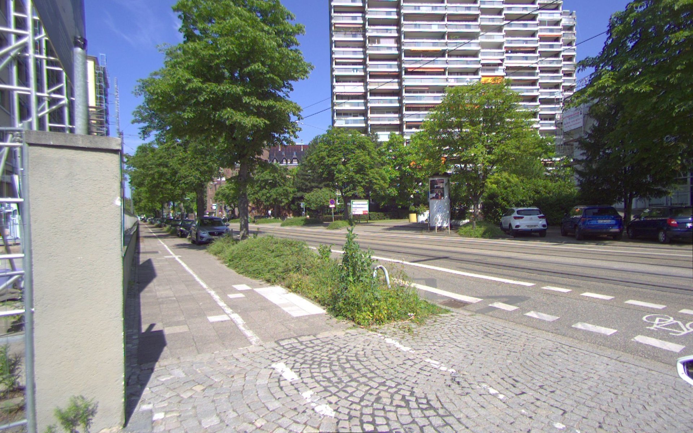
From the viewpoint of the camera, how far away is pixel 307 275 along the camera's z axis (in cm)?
789

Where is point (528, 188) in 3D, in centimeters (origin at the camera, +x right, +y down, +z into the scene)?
(1443, -235, 2859)

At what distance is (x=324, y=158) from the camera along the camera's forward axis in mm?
37889

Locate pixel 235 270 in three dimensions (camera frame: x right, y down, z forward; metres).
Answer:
(-3.01, 1.30, 9.45)

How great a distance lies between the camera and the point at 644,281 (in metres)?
7.04

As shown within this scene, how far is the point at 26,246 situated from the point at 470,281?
291 inches

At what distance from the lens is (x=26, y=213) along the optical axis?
2.20 meters

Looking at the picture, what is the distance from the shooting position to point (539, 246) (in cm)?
1324

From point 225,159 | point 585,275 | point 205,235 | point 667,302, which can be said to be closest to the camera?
point 667,302

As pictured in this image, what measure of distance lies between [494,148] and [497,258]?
46.4 ft

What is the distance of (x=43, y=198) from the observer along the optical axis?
2.24 meters

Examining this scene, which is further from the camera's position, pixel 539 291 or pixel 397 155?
pixel 397 155

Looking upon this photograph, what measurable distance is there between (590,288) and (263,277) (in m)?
6.74

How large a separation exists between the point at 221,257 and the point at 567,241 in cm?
1392

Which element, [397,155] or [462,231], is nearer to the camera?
[462,231]

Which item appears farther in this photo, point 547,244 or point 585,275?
point 547,244

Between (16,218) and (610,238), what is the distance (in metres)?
19.6

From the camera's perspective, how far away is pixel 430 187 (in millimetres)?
26988

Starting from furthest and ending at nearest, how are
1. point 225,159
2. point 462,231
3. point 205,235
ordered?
point 462,231, point 205,235, point 225,159

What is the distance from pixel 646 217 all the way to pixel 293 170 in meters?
56.7

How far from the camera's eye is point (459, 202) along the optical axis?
32.0 m

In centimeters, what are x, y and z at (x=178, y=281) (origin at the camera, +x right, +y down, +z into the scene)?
(-380, 133, 791)

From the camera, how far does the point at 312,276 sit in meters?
7.92
